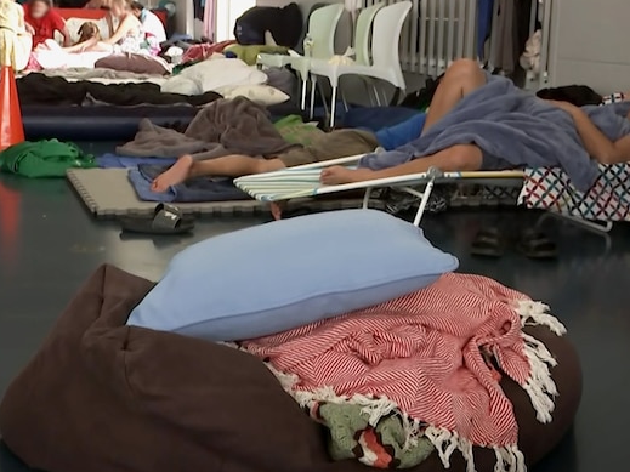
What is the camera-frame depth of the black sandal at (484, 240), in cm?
328.5
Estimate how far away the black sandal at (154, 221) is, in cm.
344.3
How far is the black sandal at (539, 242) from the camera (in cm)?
327.3
